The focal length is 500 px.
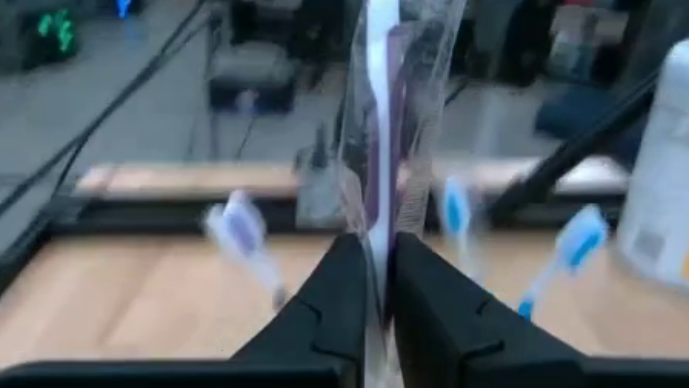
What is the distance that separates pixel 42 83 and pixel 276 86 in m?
2.08

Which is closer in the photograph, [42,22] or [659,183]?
[659,183]

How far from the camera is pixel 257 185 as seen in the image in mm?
644

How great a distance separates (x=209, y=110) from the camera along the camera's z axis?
3.19 m

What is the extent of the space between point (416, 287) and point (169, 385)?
5.1 cm

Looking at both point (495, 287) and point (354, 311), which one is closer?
point (354, 311)

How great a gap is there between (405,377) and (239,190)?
1.836 ft

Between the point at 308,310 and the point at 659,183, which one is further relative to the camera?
the point at 659,183

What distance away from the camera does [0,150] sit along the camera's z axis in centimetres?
274.7

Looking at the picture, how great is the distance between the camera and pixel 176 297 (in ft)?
1.52

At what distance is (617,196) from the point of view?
0.60m

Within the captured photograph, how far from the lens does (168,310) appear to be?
44.9 cm

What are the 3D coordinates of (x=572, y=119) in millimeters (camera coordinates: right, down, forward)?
(779, -256, 1713)

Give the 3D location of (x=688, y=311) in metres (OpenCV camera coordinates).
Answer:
(0.307, 0.105, 0.460)

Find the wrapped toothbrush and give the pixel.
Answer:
(371,214)

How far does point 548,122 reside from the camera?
1744 millimetres

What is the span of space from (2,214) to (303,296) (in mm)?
2584

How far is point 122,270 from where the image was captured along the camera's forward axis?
19.63 inches
